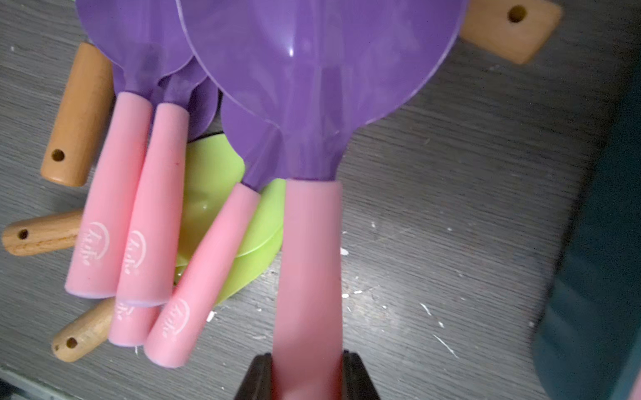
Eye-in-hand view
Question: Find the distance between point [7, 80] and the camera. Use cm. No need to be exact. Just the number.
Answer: 19

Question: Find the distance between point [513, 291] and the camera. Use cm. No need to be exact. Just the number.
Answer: 17

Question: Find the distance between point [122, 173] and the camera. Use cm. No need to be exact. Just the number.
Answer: 14

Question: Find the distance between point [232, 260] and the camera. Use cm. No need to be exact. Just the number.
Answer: 16

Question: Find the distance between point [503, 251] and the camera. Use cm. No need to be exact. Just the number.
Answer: 17

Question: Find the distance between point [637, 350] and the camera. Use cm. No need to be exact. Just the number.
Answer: 10

